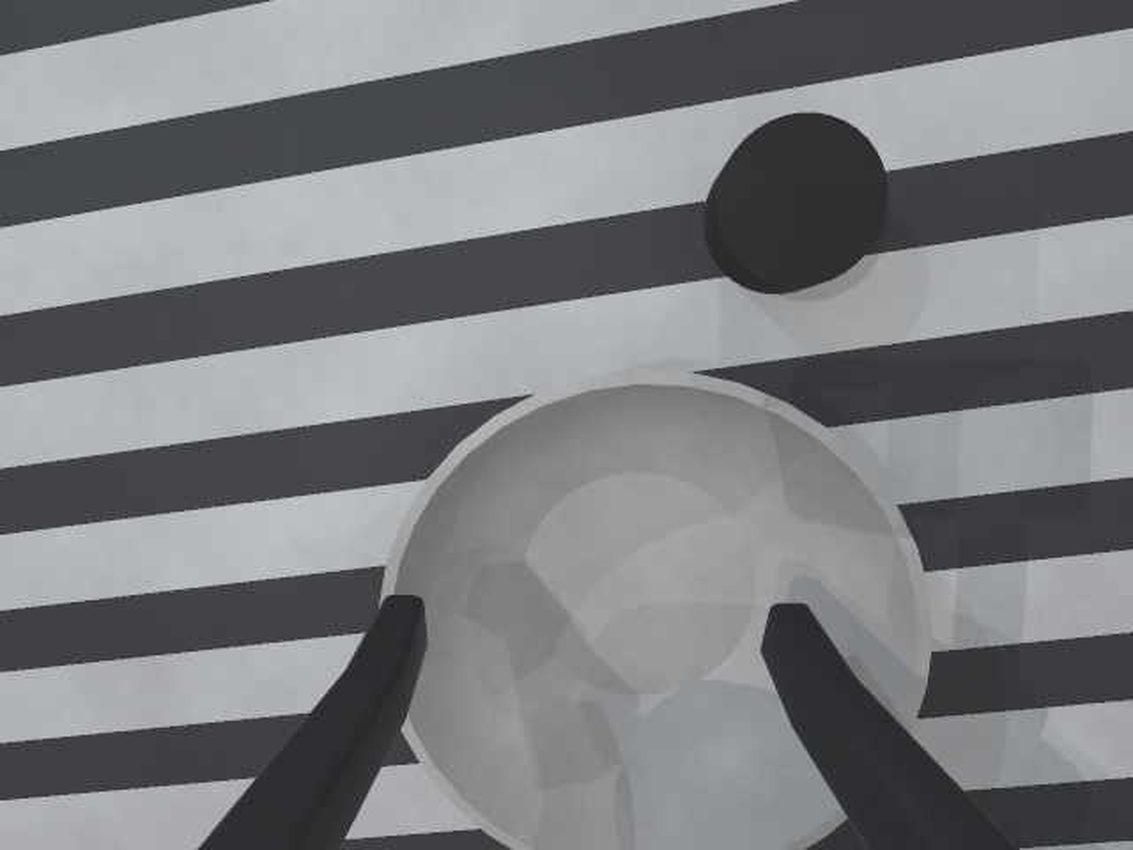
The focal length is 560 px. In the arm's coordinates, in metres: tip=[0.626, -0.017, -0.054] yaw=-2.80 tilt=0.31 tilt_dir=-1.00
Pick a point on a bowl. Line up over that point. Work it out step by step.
Bowl: pixel (647, 613)
Where the gripper would land: (597, 567)
Error right in the picture ≈ 0.014 m
Error up in the picture ≈ -0.014 m
Picture right, in the arm's axes = (cos(yaw), sin(yaw)) = (cos(-2.80), sin(-2.80)) = (-0.942, -0.335)
Picture up, in the arm's axes = (-sin(yaw), cos(yaw)) = (0.335, -0.942)
Move = error right × picture right + error up × picture up = 0.014 × (-0.942, -0.335) + (-0.014) × (0.335, -0.942) = (-0.018, 0.008) m
New position = tip + move = (0.626, -0.017) + (-0.018, 0.008) = (0.608, -0.009) m
Distance to move = √((-0.018)² + 0.008²) = 0.01970 m
Already lined up (within 0.02 m)? 0.01970 < 0.02, so yes
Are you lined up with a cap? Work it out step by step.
Cap: pixel (795, 204)
Where the gripper would land: (597, 567)
Error right in the picture ≈ 0.044 m
Error up in the picture ≈ 0.097 m
Picture right, in the arm's axes = (cos(yaw), sin(yaw)) = (cos(-2.80), sin(-2.80)) = (-0.942, -0.335)
Picture up, in the arm's axes = (-sin(yaw), cos(yaw)) = (0.335, -0.942)
Move = error right × picture right + error up × picture up = 0.044 × (-0.942, -0.335) + 0.097 × (0.335, -0.942) = (-0.009, -0.106) m
New position = tip + move = (0.626, -0.017) + (-0.009, -0.106) = (0.617, -0.123) m
Distance to move = √((-0.009)² + (-0.106)²) = 0.106 m
Lined up (within 0.02 m)? 0.106 ≥ 0.02, so no
